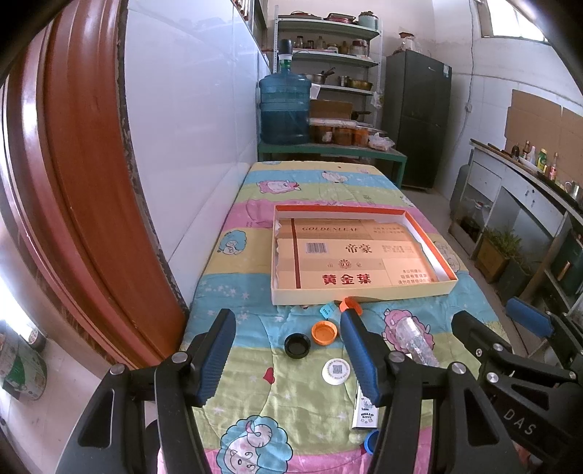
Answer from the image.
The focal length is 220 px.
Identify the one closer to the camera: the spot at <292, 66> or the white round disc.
white round disc

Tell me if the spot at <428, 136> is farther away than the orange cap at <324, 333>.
Yes.

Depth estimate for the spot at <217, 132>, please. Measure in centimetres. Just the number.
39.9

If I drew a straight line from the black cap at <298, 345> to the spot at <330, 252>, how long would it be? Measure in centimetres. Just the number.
17.9

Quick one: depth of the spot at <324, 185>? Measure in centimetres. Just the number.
63.4

